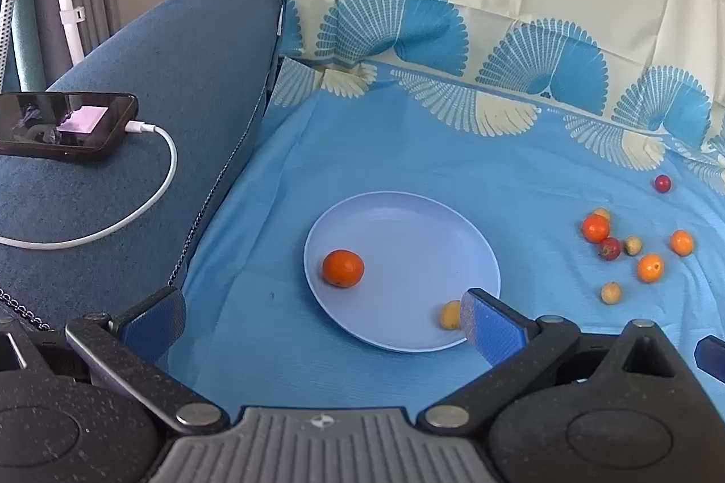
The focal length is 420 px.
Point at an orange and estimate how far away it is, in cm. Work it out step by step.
Location: (344, 267)
Opposite edges: (322, 263), (363, 274)
Span in pixels = sqrt((363 - 322)**2 + (274 - 263)**2) = 42 px
Real span ~ 3.9 cm
Depth = focal length * real span / span in pixels = 420 * 3.9 / 42 = 39.0 cm
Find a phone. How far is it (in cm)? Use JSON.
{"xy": [51, 125], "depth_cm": 27.1}
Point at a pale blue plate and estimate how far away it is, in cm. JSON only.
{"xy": [412, 230], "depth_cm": 44.2}
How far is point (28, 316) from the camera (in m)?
0.19
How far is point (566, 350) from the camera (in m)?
0.08
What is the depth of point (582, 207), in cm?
50.1
